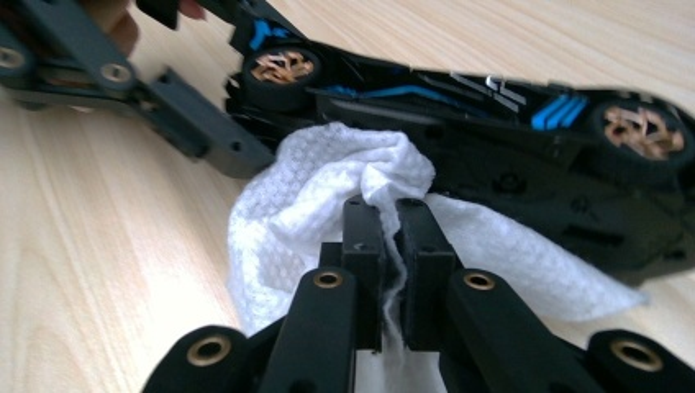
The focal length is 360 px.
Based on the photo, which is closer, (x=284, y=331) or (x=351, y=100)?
(x=284, y=331)

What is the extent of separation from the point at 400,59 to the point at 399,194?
145 millimetres

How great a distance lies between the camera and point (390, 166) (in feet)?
0.291

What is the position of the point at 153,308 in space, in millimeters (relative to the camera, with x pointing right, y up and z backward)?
(-72, -42, -131)

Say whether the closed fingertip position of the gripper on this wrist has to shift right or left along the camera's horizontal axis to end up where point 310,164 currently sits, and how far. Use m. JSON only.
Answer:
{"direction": "left", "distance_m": 0.019}

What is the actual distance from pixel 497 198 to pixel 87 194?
6.89 inches

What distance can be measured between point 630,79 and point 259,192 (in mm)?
206

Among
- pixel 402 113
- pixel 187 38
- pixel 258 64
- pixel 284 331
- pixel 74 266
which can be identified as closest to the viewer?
pixel 284 331

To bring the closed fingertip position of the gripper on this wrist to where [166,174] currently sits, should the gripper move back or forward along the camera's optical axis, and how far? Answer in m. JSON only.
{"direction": "forward", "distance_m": 0.056}

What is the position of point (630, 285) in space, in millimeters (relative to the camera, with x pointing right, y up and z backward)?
(75, -24, -94)

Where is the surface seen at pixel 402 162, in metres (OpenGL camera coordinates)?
(0.014, 0.008, -0.088)

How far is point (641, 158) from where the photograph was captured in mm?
70

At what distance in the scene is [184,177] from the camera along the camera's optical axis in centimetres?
16.7

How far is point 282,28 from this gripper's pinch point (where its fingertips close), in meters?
0.069

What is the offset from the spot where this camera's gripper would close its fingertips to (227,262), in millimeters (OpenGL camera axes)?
(-56, -20, -28)

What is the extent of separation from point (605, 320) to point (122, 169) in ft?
0.662

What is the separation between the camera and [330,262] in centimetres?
8.0

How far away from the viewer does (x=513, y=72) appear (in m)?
0.197

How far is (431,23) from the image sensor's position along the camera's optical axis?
231mm

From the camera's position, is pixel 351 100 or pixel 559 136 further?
pixel 351 100

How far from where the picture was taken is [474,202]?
0.089m

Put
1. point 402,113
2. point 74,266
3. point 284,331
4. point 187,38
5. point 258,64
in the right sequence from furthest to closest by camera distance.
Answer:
point 187,38, point 74,266, point 258,64, point 402,113, point 284,331

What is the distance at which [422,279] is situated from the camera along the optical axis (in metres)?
0.070

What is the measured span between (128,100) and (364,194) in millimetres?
72

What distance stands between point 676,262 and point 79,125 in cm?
25.4

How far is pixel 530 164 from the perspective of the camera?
8.1 cm

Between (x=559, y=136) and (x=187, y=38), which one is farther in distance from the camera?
(x=187, y=38)
